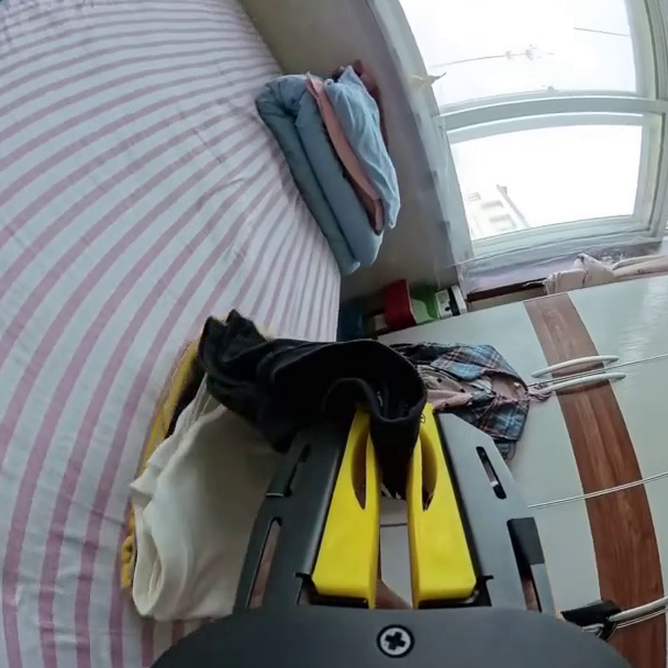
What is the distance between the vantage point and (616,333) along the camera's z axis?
41.33 inches

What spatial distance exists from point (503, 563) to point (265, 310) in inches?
22.33

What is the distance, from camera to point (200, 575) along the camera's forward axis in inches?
7.79

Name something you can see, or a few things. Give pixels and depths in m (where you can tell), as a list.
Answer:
- cream garment [199, 516]: 0.217 m
- pink-striped bed [19, 305]
- white wardrobe [666, 438]
- black t-shirt [304, 383]

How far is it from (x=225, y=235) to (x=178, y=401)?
0.327m

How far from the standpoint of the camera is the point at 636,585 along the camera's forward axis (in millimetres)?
443

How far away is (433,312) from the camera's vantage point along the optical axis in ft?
5.496

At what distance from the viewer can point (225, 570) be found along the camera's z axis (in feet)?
0.713

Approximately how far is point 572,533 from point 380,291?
153.3 centimetres

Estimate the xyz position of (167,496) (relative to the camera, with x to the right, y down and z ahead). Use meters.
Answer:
(-0.138, 0.119, 0.207)

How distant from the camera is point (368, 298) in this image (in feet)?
5.976

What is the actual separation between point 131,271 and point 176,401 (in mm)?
178

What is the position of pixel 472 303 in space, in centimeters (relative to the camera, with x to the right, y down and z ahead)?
(83.0, -20.8, 176.9)

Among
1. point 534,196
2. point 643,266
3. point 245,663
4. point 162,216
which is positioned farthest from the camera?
point 534,196

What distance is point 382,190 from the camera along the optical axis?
0.913 m

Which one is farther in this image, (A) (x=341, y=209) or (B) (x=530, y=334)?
(B) (x=530, y=334)

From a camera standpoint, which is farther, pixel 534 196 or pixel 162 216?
pixel 534 196

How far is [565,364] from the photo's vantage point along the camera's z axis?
3.546 feet
